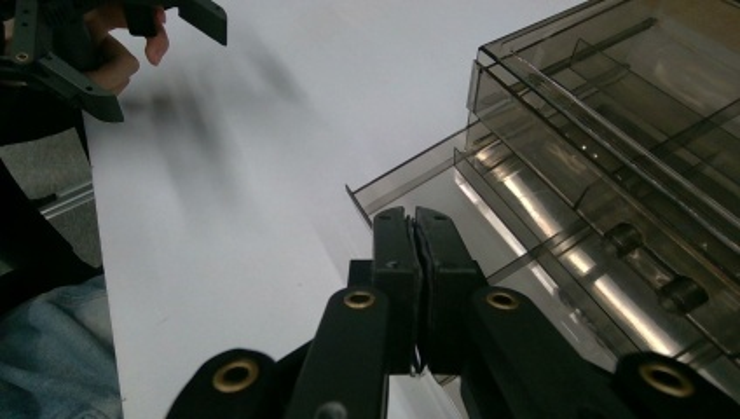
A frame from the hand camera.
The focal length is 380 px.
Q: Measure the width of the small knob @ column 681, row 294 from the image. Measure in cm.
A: It's about 1.2 centimeters across.
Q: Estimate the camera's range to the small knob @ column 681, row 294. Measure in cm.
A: Roughly 12.8 centimeters.
